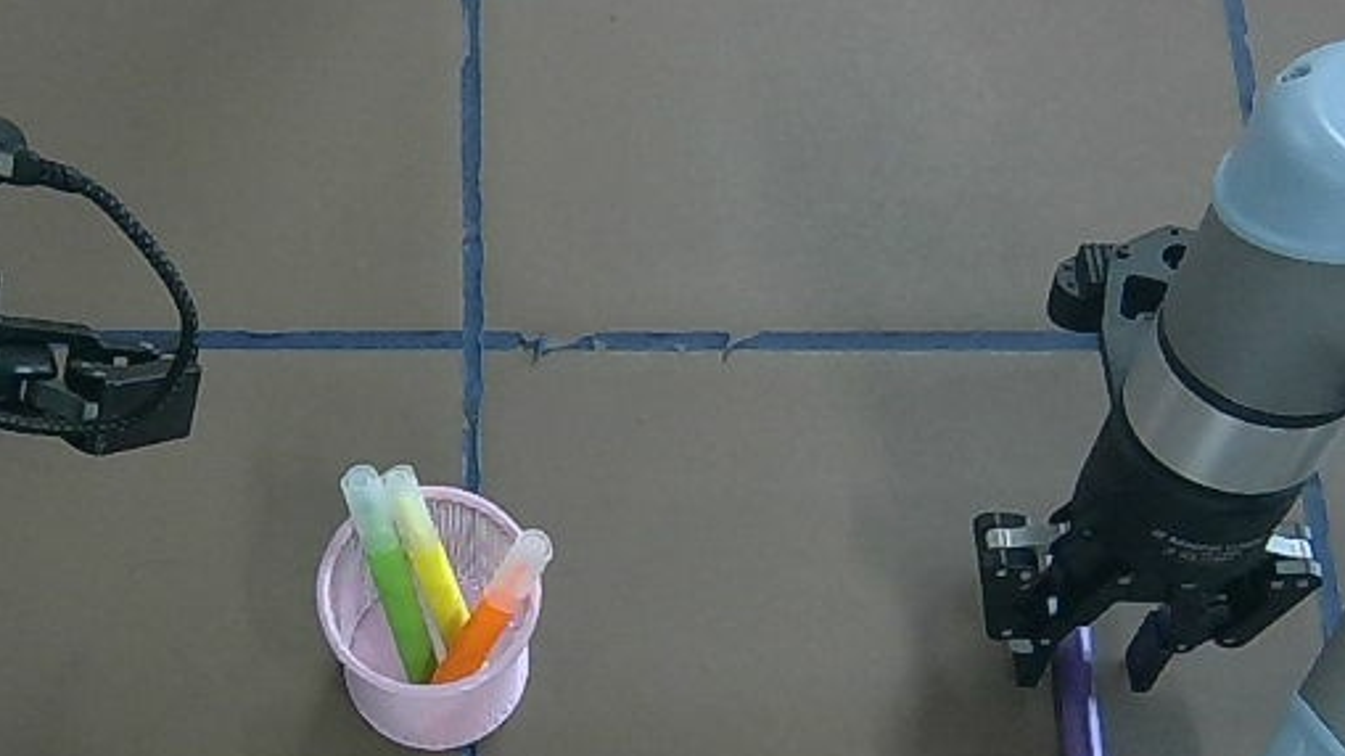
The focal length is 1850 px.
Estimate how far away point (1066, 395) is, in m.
0.892
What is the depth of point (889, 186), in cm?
93.4
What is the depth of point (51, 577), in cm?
85.4
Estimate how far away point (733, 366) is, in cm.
89.3
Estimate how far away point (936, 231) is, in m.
0.927
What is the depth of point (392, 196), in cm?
93.0
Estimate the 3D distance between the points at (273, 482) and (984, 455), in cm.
33.8
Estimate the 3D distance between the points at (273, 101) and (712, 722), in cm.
39.0
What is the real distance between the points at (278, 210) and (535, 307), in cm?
14.1
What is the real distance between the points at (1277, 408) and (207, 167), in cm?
53.7
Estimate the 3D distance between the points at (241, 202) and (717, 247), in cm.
23.9
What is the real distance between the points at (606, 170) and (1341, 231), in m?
0.441
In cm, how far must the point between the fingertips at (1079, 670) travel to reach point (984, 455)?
11.5
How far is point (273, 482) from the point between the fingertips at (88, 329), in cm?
15.3
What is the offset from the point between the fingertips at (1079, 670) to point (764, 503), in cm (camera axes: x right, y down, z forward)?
-13.7, -7.6, 3.6
